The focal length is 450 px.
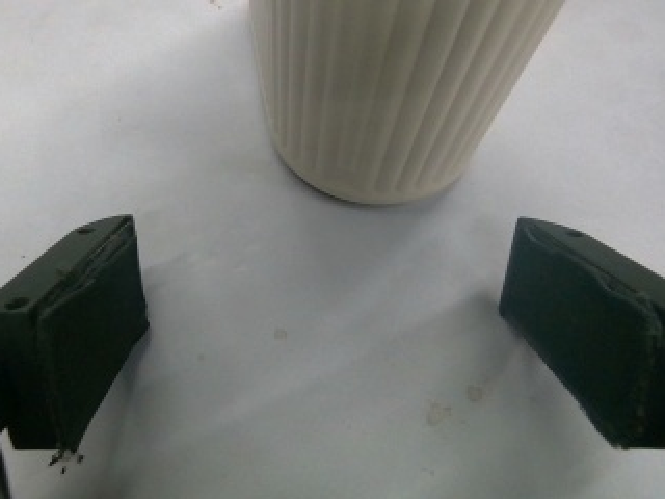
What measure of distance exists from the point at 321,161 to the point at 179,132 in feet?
0.145

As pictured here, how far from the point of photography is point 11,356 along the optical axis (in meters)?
0.057

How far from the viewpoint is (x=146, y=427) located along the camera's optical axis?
0.293 ft

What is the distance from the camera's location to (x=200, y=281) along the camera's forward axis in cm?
10.4

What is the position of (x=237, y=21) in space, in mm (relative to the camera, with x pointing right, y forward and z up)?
(-31, 143, 73)

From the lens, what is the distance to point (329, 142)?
10.0 centimetres

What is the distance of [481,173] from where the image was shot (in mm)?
125

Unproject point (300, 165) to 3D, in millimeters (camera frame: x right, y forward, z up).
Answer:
(-8, 112, 21)

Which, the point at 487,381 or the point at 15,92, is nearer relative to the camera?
the point at 487,381

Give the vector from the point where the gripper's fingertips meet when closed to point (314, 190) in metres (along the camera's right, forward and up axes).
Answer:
(-0.005, 0.006, 0.017)

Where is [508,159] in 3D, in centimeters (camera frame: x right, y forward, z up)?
(4.8, 12.8, 2.5)

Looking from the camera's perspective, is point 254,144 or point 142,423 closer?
point 142,423

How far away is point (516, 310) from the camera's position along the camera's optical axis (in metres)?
0.094

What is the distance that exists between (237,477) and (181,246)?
0.174 feet

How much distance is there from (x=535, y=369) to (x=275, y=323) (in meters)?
0.058

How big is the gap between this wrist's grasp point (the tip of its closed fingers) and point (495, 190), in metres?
0.047

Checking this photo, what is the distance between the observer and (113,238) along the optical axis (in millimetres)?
79

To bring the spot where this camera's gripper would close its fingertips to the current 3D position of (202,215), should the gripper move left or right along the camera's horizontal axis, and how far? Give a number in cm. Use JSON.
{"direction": "left", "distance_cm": 3.3}

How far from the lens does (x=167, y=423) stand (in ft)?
0.295

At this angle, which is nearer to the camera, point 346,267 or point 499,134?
point 346,267

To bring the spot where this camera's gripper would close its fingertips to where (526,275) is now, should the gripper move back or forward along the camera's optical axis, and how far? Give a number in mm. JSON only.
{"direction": "back", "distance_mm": 24}

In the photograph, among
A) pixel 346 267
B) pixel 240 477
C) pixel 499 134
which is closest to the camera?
pixel 240 477

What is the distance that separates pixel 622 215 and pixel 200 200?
110 mm

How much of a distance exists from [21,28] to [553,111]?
0.165 m

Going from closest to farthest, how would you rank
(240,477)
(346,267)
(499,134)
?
(240,477), (346,267), (499,134)

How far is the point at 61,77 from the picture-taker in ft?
0.414
